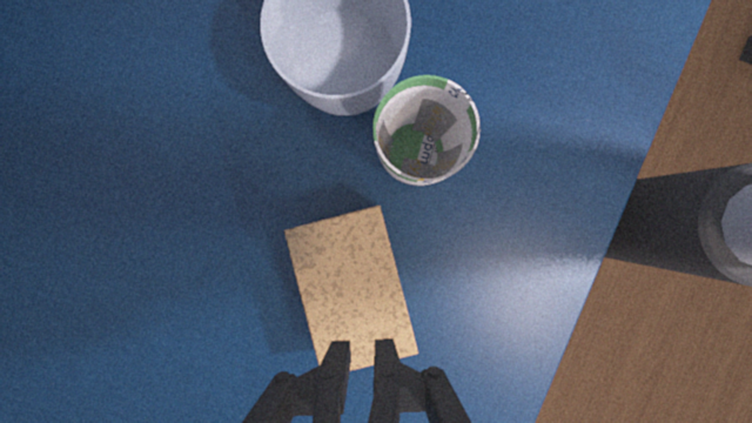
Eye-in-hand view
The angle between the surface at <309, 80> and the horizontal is 0 deg.
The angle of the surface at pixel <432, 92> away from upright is 2 deg.
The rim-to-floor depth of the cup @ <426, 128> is 8.2 centimeters.
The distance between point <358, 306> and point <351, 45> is 19.7 centimeters.
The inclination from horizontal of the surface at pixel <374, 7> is 81 deg.
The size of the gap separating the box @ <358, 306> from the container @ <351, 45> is 7.0 centimeters.
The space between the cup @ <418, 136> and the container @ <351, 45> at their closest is 1.6 centimeters.
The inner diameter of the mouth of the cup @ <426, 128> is 5.4 centimeters.
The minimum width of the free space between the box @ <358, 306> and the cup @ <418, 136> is 2.0 centimeters.
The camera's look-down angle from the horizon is 89 deg.
